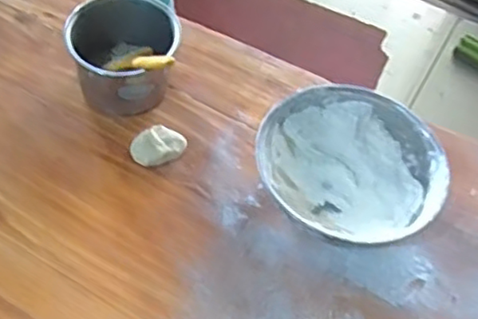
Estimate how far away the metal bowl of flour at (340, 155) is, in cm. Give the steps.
Endpoints: (255, 164), (449, 164)
True span ~ 22.0 cm
Span in the image = 449 - 255 = 194 px
Focal length ~ 640 px
Distance from the camera = focal length * true span / span in the image = 640 * 22.0 / 194 = 72.6 cm
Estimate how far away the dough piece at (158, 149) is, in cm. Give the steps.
Endpoints: (129, 146), (187, 146)
True span ~ 6.9 cm
Span in the image = 187 - 129 = 58 px
Distance from the camera = focal length * true span / span in the image = 640 * 6.9 / 58 = 76.1 cm
